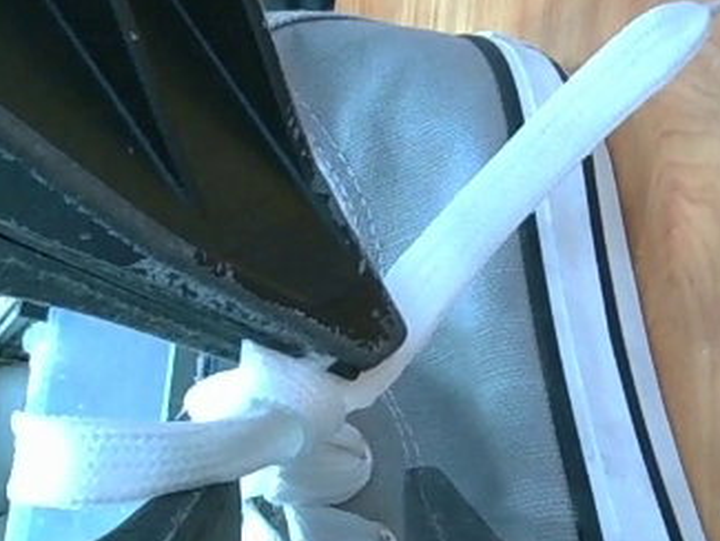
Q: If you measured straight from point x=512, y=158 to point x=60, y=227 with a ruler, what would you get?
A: 7.5cm.
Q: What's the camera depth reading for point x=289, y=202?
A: 13.5cm.
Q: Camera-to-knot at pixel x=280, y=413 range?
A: 13.2cm.
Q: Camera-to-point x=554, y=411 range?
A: 16.1cm.
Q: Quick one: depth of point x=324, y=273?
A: 13.3cm.
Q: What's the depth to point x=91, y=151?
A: 11.5cm.
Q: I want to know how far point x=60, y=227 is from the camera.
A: 10.9cm.
